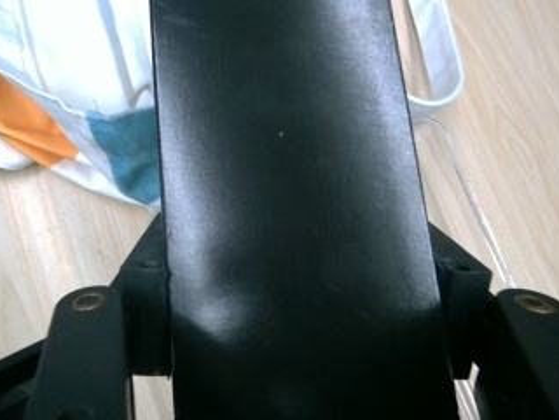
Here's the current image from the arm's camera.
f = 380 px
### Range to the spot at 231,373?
6.9 cm

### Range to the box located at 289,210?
7.6 cm

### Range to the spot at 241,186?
7.6 cm

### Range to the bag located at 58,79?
21.6 cm

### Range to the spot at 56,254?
22.6 cm

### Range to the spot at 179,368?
6.9 cm

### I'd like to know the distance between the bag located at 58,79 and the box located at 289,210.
20.9 cm

